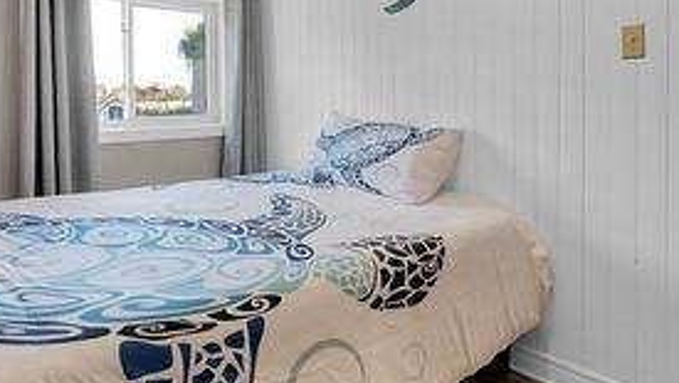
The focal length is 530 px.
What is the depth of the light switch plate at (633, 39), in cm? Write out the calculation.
Opposite edges: (633, 23), (633, 60)
Real size ~ 13.8 cm
Size in pixels = 60 - 23 = 37 px
Distance from the camera = focal length * real size / size in pixels = 530 * 13.8 / 37 = 197.7 cm
